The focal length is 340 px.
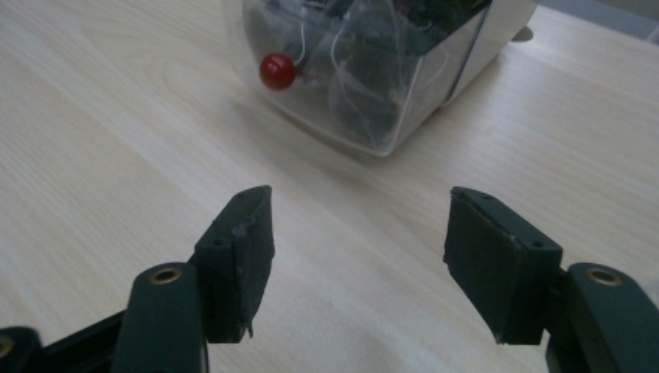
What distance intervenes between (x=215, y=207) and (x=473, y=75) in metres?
0.183

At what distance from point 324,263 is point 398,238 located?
4.2cm

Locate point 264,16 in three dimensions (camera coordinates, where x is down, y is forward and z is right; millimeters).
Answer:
(-79, 156, -30)

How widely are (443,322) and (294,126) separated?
0.142 metres

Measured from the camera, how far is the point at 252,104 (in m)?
0.230

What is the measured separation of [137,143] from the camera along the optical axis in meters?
0.202

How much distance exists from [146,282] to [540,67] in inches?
13.22

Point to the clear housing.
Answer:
(373,86)

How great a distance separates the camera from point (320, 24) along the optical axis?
179mm

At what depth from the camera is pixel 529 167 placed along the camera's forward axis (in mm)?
215

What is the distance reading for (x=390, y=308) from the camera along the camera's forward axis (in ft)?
0.506

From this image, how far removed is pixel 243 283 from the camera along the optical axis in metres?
0.072

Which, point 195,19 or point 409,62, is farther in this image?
point 195,19

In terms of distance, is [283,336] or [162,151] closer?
[283,336]

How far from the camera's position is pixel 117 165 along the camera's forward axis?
0.626 ft

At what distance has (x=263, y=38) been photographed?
16.6cm

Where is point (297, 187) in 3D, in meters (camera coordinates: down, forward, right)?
(0.001, 0.191, -0.018)

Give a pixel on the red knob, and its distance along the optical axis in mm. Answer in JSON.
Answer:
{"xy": [278, 70], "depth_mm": 156}

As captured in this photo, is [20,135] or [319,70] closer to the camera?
[319,70]
